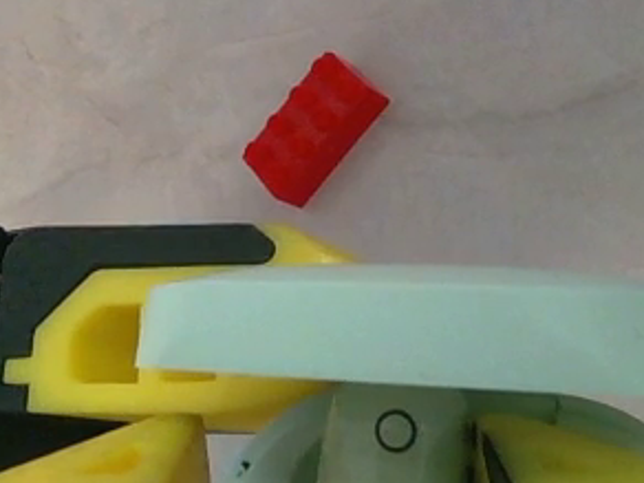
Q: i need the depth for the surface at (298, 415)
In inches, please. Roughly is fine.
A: 4 in
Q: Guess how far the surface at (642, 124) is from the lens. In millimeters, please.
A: 311 mm
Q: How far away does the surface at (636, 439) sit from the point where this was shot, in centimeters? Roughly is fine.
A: 9 cm
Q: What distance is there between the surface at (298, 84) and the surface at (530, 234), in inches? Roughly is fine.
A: 5 in
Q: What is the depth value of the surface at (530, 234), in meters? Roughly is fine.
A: 0.33 m
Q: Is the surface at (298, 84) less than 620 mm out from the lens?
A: Yes
